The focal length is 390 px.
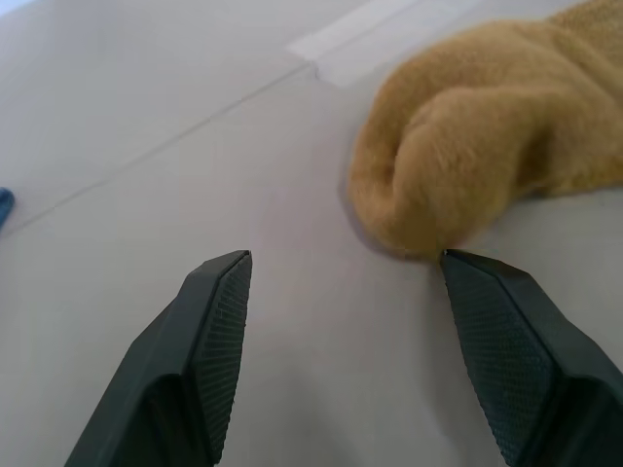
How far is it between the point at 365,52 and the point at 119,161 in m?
0.132

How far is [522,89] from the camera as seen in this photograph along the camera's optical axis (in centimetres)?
9.5

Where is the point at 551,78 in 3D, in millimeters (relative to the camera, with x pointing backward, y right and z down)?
(-103, 65, -43)

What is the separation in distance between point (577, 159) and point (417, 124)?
0.134ft

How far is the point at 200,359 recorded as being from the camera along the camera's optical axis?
0.206 feet

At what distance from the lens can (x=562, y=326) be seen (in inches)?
2.52

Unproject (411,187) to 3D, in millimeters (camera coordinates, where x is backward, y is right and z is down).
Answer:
(-95, 25, -12)

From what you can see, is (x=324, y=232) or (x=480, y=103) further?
(x=324, y=232)

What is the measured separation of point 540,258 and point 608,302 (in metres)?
0.017

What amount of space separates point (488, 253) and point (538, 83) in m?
0.048

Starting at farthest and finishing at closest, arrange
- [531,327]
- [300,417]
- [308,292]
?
[308,292] → [300,417] → [531,327]

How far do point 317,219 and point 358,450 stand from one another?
0.067 meters

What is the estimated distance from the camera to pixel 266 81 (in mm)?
195

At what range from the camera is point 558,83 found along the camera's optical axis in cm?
10.2

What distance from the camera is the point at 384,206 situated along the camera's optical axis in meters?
0.109

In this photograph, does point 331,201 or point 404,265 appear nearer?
point 404,265

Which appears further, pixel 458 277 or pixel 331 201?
pixel 331 201

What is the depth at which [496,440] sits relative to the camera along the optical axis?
0.073 m

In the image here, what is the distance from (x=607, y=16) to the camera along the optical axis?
0.417 feet

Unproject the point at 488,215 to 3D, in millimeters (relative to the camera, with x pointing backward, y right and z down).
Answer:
(-95, 44, -5)

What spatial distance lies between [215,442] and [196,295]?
1.06 inches

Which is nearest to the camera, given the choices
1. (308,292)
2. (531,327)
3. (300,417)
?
(531,327)

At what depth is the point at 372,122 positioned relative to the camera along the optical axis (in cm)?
12.3
